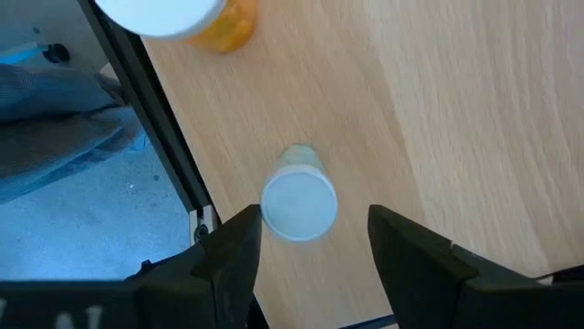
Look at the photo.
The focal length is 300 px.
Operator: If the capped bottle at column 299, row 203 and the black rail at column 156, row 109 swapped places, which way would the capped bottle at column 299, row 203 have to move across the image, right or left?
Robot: left
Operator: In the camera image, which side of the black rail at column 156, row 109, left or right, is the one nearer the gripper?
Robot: right
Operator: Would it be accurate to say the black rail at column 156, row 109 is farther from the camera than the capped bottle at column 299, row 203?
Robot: yes
